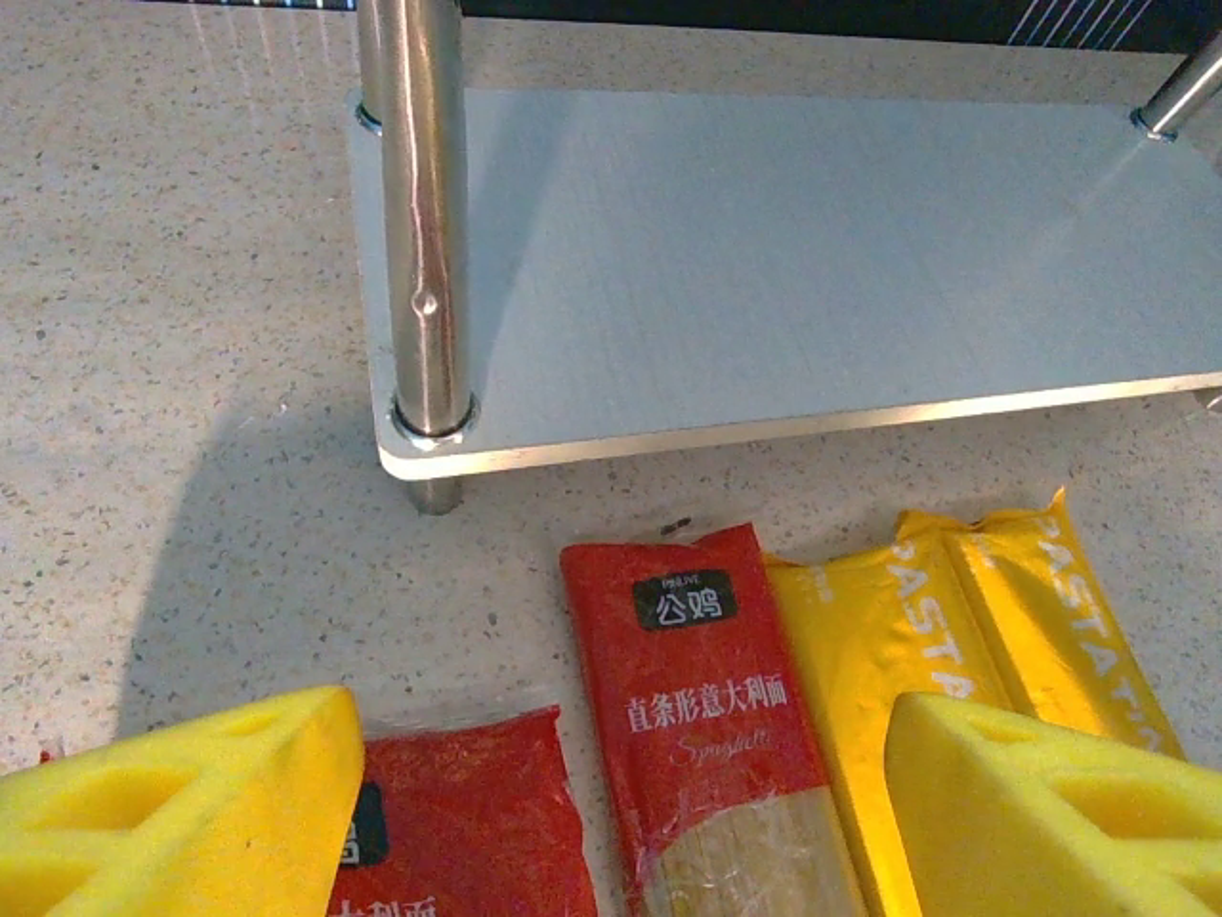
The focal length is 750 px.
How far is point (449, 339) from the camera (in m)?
0.217
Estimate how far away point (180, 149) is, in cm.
38.4
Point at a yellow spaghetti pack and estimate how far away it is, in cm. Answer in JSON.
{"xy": [1054, 639], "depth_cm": 30.6}
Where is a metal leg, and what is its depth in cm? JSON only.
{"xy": [1194, 81], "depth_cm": 42.8}
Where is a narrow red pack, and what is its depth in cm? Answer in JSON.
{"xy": [711, 753], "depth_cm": 26.0}
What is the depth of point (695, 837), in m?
0.247
